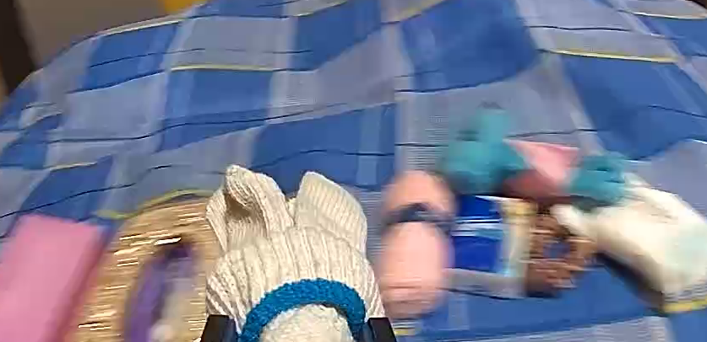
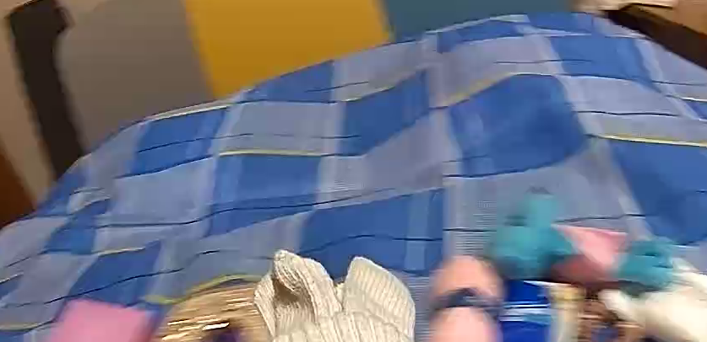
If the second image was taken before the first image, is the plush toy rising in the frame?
yes

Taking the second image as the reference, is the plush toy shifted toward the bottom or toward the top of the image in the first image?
toward the top

